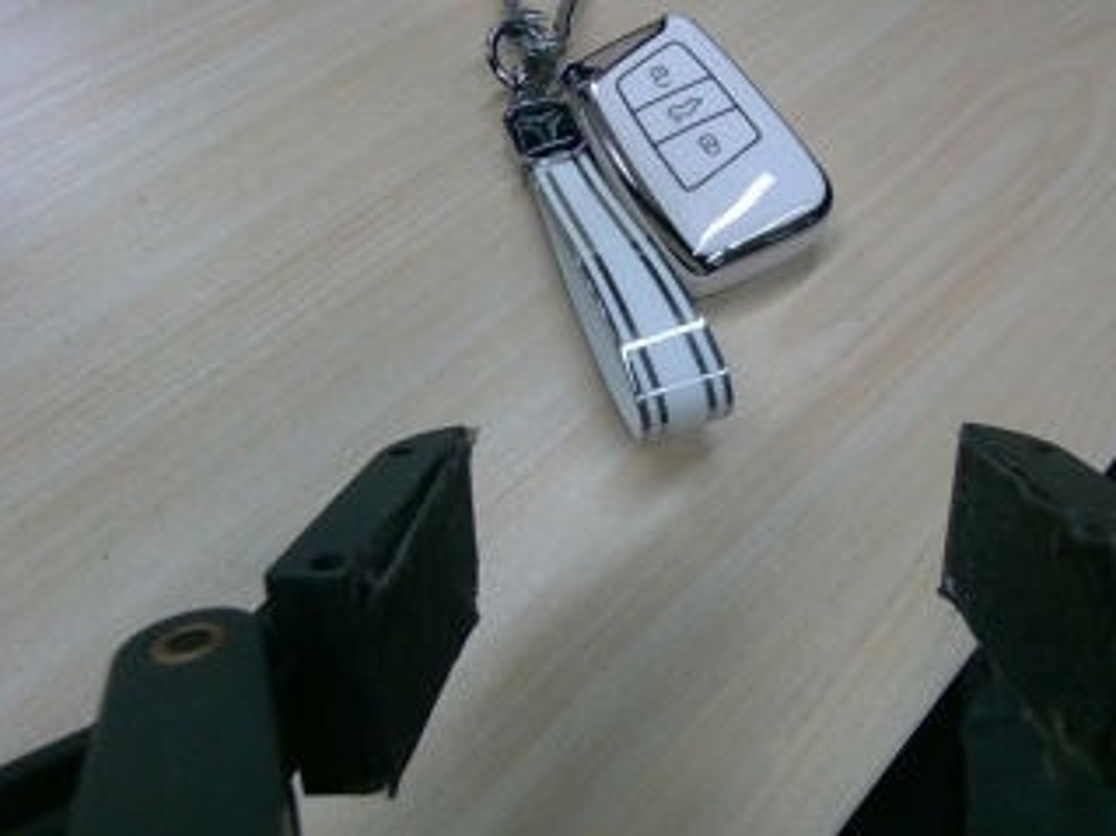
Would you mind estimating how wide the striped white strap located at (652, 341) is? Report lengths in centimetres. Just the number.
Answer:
2
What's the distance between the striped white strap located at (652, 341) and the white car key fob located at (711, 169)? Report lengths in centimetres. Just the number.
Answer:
5
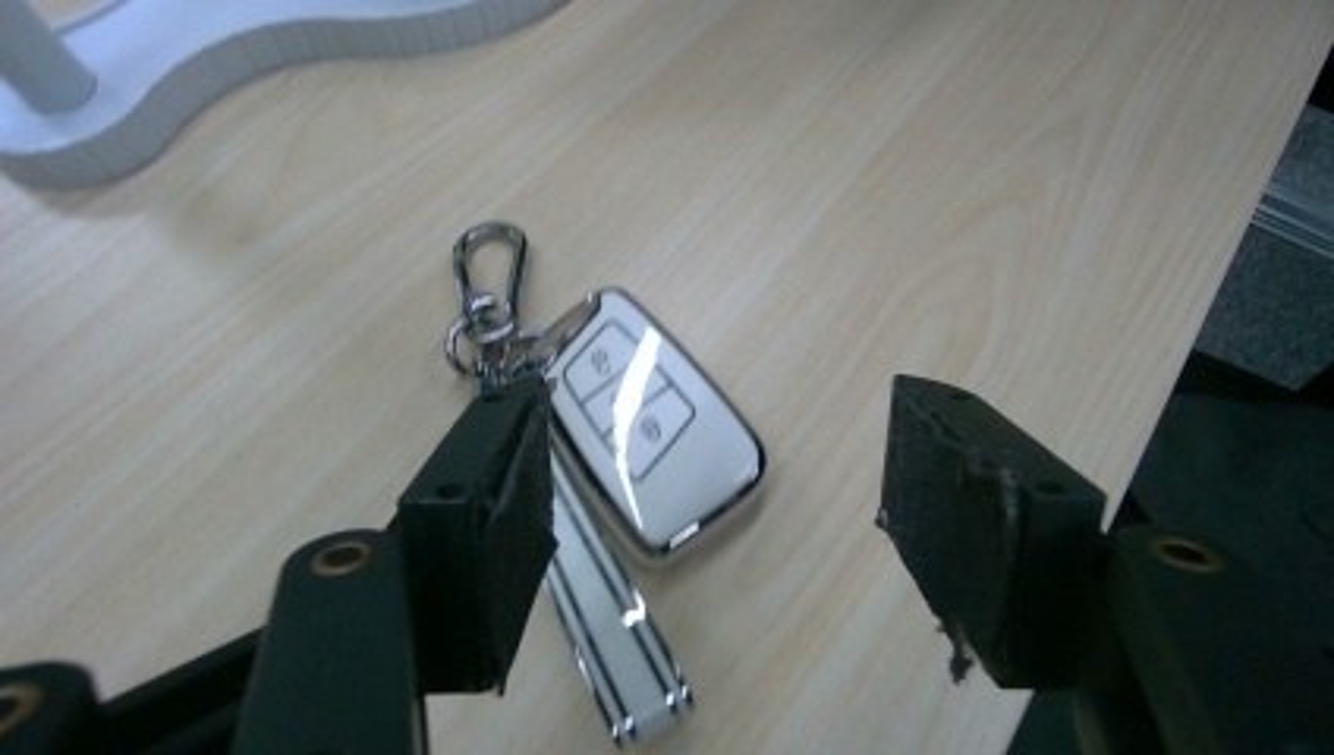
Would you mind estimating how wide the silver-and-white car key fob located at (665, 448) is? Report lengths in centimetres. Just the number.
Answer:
4
